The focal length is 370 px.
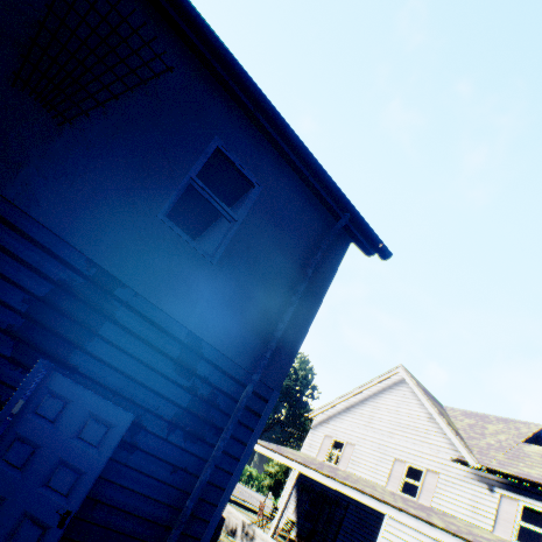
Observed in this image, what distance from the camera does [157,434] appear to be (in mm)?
4577

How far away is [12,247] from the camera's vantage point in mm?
3895

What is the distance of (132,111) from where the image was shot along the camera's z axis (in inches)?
194

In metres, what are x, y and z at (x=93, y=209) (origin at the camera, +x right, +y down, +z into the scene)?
(-2.13, -0.73, 4.46)

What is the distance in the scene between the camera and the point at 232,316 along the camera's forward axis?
5481mm

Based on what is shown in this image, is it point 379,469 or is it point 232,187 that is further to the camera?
point 379,469

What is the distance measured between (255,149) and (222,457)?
470cm

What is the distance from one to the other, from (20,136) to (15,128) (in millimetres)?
88

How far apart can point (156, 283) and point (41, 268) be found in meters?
1.33

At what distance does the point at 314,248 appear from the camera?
6.66 metres

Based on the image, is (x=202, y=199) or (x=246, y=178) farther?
(x=202, y=199)

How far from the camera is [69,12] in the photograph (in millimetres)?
4568

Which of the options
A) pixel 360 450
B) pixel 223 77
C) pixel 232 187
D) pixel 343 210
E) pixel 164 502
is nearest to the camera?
pixel 164 502

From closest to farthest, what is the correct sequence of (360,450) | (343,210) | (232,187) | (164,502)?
(164,502), (343,210), (232,187), (360,450)

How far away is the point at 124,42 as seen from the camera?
16.2ft

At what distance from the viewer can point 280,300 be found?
6073mm

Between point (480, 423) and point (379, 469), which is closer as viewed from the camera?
point (379, 469)

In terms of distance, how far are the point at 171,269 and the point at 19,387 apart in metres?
2.22

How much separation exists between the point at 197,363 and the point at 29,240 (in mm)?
2509

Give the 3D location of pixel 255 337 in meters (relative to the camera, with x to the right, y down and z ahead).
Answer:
(-0.25, 1.04, 5.70)

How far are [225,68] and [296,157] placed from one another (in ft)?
5.36

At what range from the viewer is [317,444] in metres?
22.9

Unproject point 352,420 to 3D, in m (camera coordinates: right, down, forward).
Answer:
(4.98, 9.22, 22.39)
